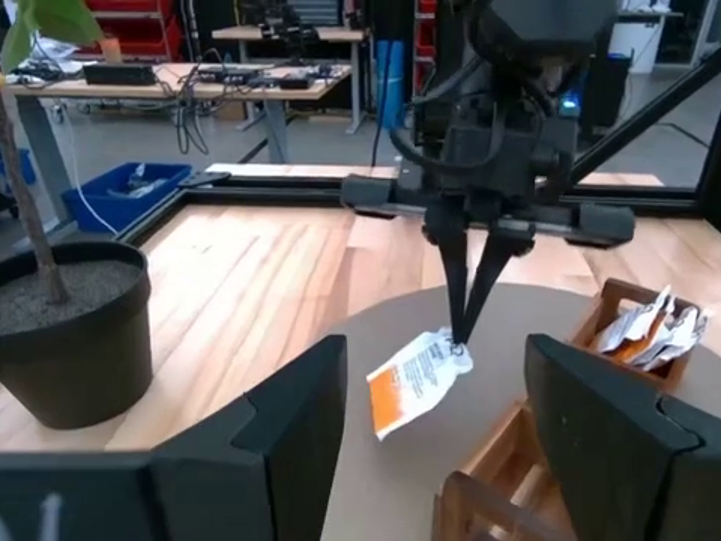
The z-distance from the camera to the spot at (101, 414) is 35.3 cm.
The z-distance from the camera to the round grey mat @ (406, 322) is 44.5 cm.
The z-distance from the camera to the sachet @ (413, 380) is 31.7 cm.
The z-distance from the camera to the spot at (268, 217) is 67.0 cm.
